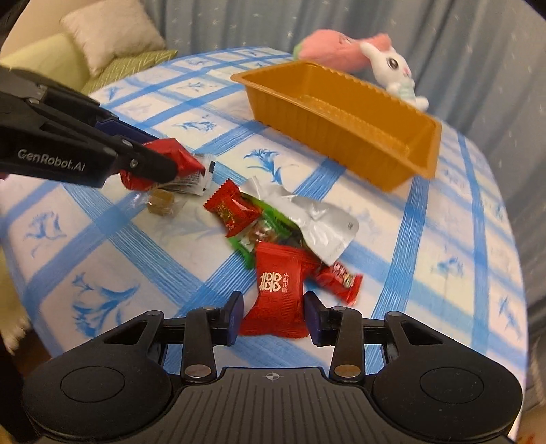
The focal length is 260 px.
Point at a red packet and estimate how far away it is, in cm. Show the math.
Position in the image: (283, 267)
Endpoints: (273, 334), (288, 246)
Span in pixels = sqrt((288 - 273)^2 + (334 - 246)^2) = 89 px
Physical span ≈ 5.9 cm
Distance from the camera = focal length * physical span / span in pixels = 260 * 5.9 / 89 = 17.2 cm
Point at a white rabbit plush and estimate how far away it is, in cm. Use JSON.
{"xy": [389, 67], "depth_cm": 40.2}
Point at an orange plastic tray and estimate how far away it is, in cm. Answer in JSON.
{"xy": [368, 141], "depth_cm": 23.1}
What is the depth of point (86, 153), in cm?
8.0
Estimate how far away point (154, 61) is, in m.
0.724
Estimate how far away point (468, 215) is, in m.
0.296
